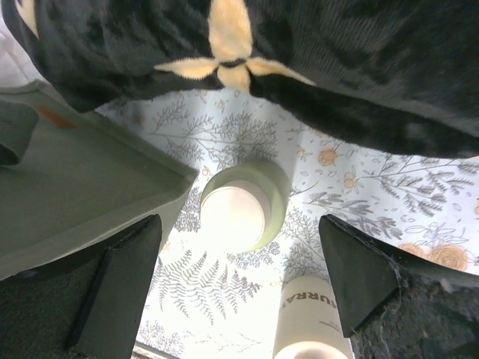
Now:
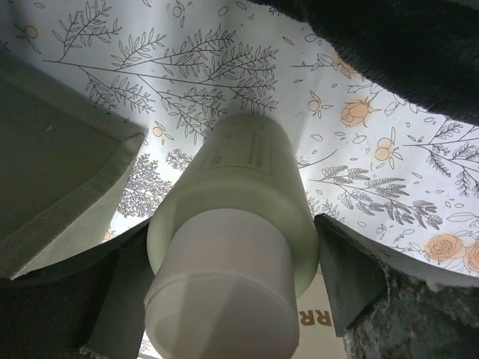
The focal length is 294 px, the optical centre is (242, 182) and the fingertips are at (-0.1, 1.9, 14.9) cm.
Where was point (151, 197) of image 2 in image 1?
[197, 216]
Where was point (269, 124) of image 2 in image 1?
[272, 164]
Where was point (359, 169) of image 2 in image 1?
[335, 194]
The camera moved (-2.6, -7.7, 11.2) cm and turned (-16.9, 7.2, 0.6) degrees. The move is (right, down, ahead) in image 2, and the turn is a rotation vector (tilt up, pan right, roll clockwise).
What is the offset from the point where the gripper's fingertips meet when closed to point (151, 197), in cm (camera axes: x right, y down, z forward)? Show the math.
Match in image 1: (197, 216)
Lens distortion: small
With the camera's turn undone = (197, 216) rotated by (16.9, -7.2, -0.6) degrees = (157, 129)
Parallax in y = 129 − 197 = -68 px
Pixels from centre = 129 − 182 = -53 px
Depth = (focal length × move down − pixels from centre × move ahead) ÷ parallax = (294 × (-7.7) − (-53) × 11.2) ÷ (-68) = (-2263.8 − (-593.6)) ÷ (-68) = -1670.2 ÷ (-68) = 24.6 cm
Right of the camera = (x − centre x) × depth ÷ focal length = (151 − 242) × 24.6 ÷ 294 = -7.6 cm
Down from the camera = (y − centre y) × depth ÷ focal length = (197 − 182) × 24.6 ÷ 294 = 1.3 cm
From the fingertips = (right, down, depth) − fingertips = (-7.6, 1.3, 24.6) − (-0.1, 1.9, 14.9) = (-7.5, -0.6, 9.7) cm
If I closed now, would that point be between the fingertips? no
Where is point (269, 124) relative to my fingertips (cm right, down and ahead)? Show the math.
Match in image 1: (272, 164)
Lens distortion: small
With the camera's turn undone = (272, 164) rotated by (16.9, -7.2, -0.6) degrees = (235, 73)
Parallax in y = 73 − 124 = -51 px
Pixels from centre = 73 − 182 = -109 px
Depth = (focal length × move down − pixels from centre × move ahead) ÷ parallax = (294 × (-7.7) − (-109) × 11.2) ÷ (-51) = (-2263.8 − (-1220.8)) ÷ (-51) = -1043 ÷ (-51) = 20.5 cm
Right of the camera = (x − centre x) × depth ÷ focal length = (269 − 242) × 20.5 ÷ 294 = 1.9 cm
Down from the camera = (y − centre y) × depth ÷ focal length = (124 − 182) × 20.5 ÷ 294 = -4.0 cm
From the fingertips = (right, down, depth) − fingertips = (1.9, -4.0, 20.5) − (-0.1, 1.9, 14.9) = (2.0, -5.9, 5.6) cm
If I closed now, would that point be between the fingertips? no
